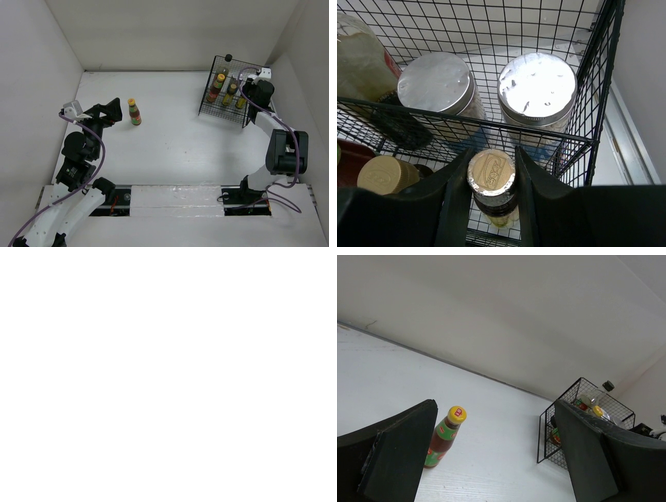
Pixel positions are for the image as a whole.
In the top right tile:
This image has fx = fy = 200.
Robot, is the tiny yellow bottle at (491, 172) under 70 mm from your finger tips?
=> Yes.
